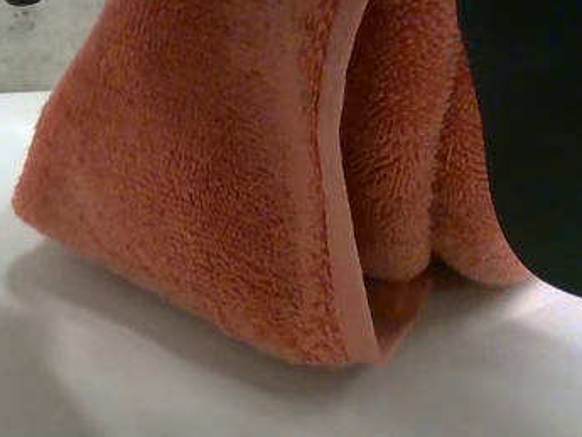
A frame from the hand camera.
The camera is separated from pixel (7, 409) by 167 mm.
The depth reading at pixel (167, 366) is 194 mm.
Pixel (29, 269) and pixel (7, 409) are 86 mm apart.
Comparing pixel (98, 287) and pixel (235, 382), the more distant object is pixel (98, 287).
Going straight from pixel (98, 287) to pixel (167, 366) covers 57 mm.
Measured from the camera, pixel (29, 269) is 244 mm away.
